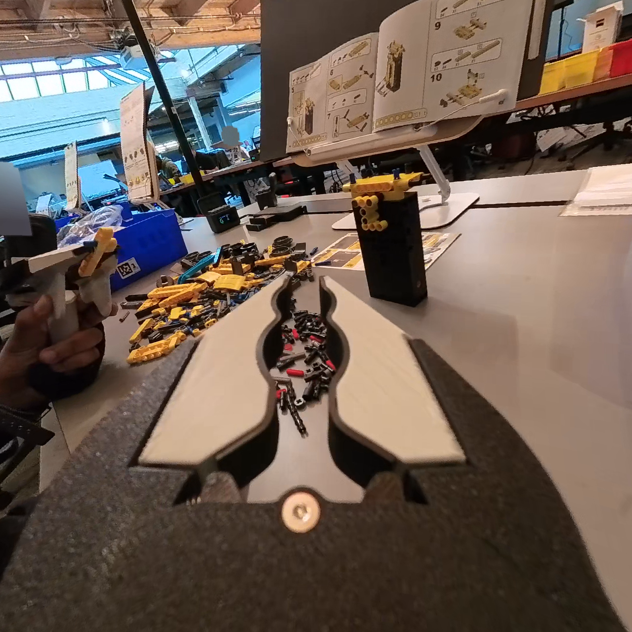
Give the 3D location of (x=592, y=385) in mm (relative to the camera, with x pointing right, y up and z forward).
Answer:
(165, -41, 197)

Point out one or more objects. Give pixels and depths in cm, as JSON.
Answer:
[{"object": "open booklet", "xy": [403, 72], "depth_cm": 39.1}, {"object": "grey table", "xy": [506, 300], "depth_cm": 28.8}]

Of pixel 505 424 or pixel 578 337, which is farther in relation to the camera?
pixel 578 337

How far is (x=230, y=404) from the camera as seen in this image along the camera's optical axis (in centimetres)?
7.6

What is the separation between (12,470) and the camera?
127.9 centimetres

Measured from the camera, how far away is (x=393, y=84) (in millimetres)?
401

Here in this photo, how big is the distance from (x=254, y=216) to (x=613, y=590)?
0.836 m

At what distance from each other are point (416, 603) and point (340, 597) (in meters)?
0.010

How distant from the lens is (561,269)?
30.6cm

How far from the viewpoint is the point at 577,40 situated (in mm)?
2898

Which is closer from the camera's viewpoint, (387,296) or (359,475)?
(359,475)

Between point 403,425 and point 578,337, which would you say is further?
point 578,337

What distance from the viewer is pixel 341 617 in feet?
0.139

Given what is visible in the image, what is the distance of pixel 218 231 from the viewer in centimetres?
83.7

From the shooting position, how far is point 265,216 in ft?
2.488

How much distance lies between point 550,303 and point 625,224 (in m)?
0.178

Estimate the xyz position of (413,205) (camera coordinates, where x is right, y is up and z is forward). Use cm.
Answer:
(8.2, 9.4, 27.3)

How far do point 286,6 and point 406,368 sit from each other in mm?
687
